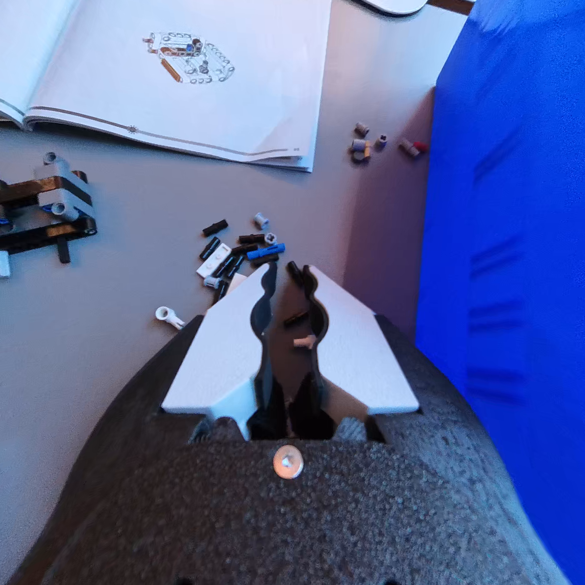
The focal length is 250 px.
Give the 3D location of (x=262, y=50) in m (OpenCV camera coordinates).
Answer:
(-0.023, -0.187, 0.189)

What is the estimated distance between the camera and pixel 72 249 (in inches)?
5.87

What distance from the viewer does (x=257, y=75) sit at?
0.184 metres

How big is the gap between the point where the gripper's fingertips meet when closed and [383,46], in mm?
209

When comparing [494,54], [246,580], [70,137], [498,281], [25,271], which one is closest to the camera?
[246,580]

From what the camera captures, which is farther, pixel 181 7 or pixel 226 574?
pixel 181 7

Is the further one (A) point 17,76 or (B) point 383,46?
(B) point 383,46

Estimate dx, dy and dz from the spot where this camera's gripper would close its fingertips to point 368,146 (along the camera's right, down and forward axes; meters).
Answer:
(0.054, -0.088, 0.021)

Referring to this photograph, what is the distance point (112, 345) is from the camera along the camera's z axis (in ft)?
0.454

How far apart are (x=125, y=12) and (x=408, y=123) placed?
22.1 cm

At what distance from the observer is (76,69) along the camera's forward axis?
16.3 cm

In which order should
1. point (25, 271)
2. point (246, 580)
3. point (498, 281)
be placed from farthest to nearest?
1. point (25, 271)
2. point (498, 281)
3. point (246, 580)

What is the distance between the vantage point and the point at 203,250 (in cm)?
15.4

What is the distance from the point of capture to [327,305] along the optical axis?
10.0 centimetres

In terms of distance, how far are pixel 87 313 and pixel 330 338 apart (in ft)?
0.470

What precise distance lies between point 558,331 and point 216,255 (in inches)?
5.87

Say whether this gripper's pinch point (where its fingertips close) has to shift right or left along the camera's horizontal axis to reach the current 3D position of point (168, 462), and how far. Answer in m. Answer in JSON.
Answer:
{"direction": "left", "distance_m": 0.024}

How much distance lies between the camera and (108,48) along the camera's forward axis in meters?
0.169

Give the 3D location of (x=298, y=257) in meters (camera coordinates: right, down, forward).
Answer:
(0.004, -0.023, 0.158)

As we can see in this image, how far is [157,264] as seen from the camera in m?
0.151

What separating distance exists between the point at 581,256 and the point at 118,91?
0.249 meters

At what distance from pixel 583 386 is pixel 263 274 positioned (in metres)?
0.107

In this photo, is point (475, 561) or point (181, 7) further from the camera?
point (181, 7)

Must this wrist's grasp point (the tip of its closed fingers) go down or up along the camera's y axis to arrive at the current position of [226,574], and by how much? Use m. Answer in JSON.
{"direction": "down", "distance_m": 0.058}

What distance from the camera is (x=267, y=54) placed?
7.44 inches

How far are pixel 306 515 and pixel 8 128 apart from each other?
27.2cm

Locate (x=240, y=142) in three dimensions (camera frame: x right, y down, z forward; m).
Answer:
(-0.036, -0.105, 0.171)
